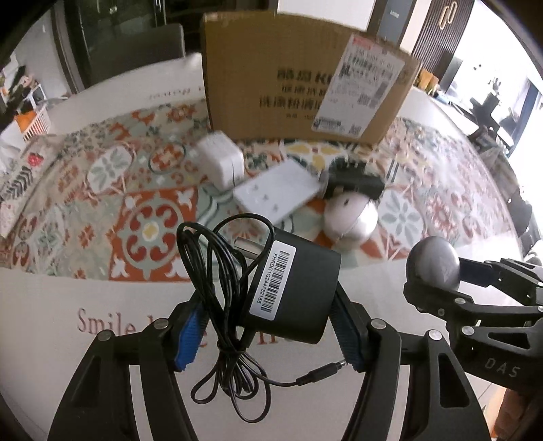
the point at (x=183, y=282) distance from viewpoint:
164 mm
spatial distance the point at (x=115, y=172) to the point at (x=156, y=131):
85 mm
depth of the point at (x=346, y=287):
175 mm
distance from camera to the point at (x=347, y=123):
222 mm
measured depth of the point at (x=156, y=131):
243 mm
estimated depth of the point at (x=316, y=359):
146 mm
distance between the point at (x=347, y=123) and the point at (x=346, y=287):
193 mm
